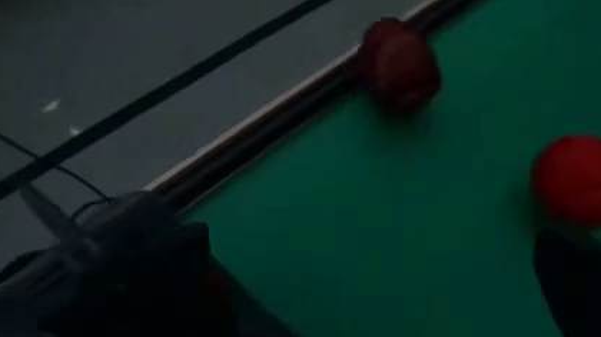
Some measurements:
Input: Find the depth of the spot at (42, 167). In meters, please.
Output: It's 1.584 m away.
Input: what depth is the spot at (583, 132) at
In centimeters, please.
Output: Somewhere near 39.8 cm.
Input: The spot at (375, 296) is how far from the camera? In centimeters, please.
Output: The depth is 33.4 cm.
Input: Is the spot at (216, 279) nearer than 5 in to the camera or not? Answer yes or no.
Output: No.
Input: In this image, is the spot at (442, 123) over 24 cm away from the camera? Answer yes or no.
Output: Yes.
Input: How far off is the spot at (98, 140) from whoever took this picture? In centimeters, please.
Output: I'd say 160.4 cm.
